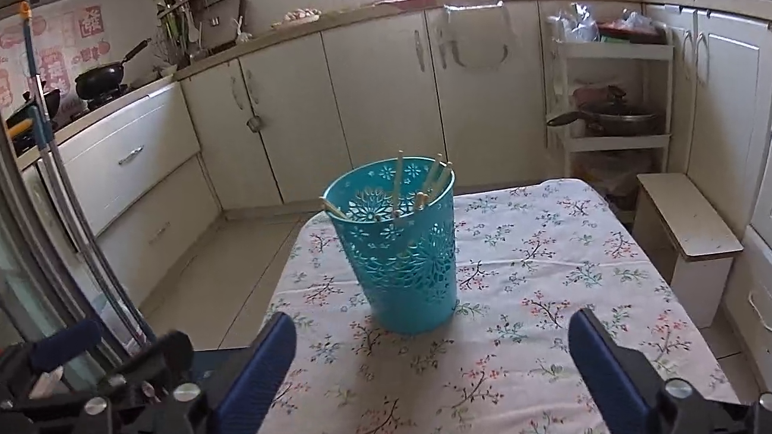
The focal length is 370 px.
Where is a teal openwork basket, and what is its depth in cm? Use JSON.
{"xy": [400, 259], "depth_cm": 32.8}
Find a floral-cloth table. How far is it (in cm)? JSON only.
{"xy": [492, 414], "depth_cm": 29.3}
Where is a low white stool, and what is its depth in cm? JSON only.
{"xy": [688, 229], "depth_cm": 70.6}
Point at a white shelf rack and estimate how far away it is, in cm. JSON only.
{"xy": [616, 142], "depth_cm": 98.1}
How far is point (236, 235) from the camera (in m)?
1.512
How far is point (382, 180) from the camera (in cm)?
41.6
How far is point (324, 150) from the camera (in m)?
1.380
